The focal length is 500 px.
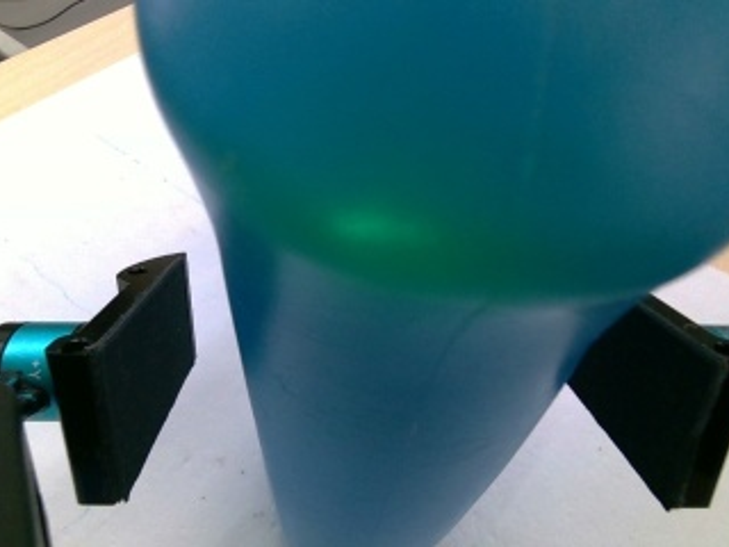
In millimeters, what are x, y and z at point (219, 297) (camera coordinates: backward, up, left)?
(-207, -10, 62)

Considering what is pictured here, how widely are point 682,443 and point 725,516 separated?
0.448ft

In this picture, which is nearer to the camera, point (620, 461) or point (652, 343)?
point (652, 343)

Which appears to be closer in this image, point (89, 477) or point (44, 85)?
point (89, 477)

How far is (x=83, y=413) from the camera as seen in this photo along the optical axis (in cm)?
6.6

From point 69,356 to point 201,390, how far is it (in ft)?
0.40

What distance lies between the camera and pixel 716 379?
71 millimetres

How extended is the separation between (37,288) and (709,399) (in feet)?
0.74

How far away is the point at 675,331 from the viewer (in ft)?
0.26

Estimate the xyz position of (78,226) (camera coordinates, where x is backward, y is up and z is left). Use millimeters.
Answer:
(-221, 22, 133)

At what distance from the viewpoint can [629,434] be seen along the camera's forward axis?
0.09 m

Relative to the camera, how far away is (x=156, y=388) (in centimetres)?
8.4

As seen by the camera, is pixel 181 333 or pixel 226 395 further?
pixel 226 395

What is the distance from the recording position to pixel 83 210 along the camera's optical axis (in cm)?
22.7

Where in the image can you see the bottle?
[392, 434]

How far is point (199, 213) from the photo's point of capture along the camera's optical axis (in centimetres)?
23.4

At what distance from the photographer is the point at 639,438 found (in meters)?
0.09

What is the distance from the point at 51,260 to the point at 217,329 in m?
0.08
